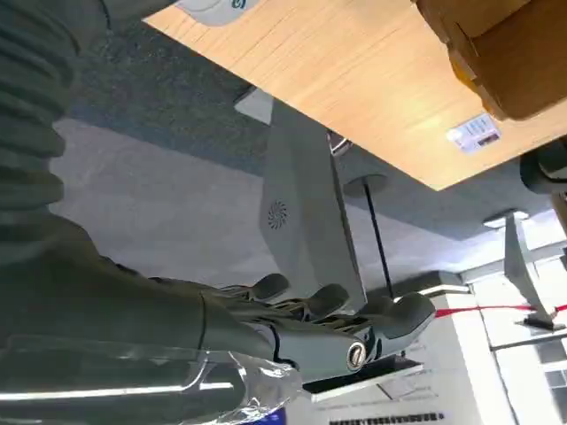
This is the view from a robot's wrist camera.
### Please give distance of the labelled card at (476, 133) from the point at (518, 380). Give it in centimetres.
575

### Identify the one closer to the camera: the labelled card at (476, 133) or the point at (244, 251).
labelled card at (476, 133)

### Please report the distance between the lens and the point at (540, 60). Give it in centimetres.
19

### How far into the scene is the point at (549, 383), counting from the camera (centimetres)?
455

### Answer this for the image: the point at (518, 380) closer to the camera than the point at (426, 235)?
No.

